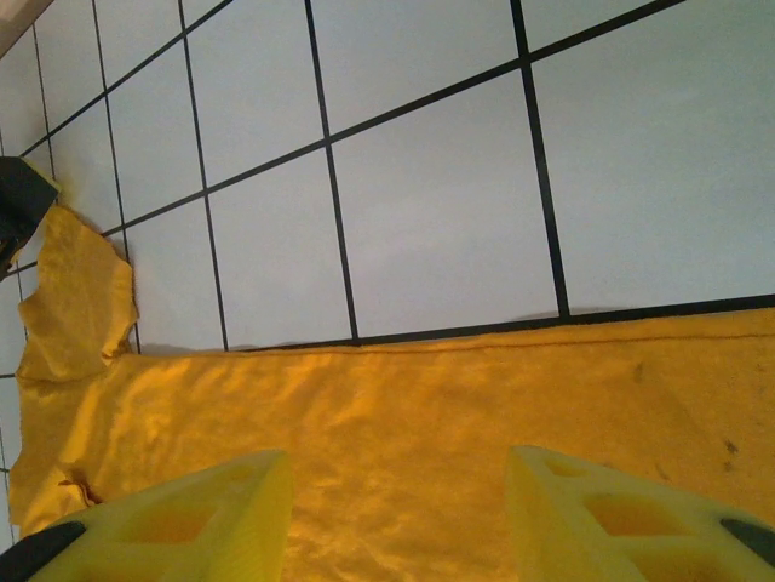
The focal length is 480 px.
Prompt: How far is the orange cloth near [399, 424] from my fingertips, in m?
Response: 0.128 m

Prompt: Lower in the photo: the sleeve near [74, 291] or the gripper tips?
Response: The gripper tips

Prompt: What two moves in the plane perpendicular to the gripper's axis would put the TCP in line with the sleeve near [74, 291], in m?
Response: Left 0.260 m, down 0.098 m

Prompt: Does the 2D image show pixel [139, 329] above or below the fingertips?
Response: Above

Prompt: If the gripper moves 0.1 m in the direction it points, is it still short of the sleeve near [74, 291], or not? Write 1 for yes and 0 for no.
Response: 1

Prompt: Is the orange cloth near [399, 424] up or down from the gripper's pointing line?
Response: Down

